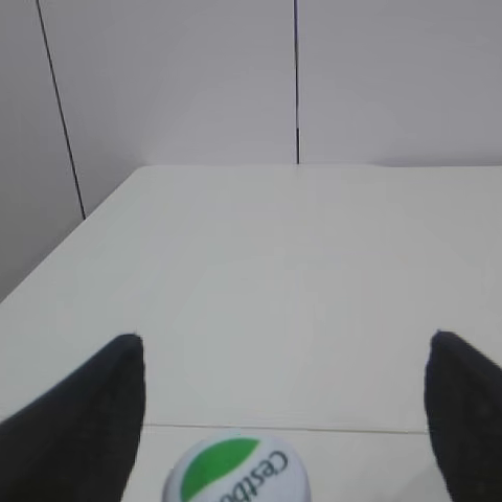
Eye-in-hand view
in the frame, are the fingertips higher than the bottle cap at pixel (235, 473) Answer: Yes.
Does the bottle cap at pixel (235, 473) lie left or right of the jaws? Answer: Left, judging by the image.
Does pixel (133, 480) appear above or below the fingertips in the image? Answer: In the image, pixel (133, 480) is below the fingertips.
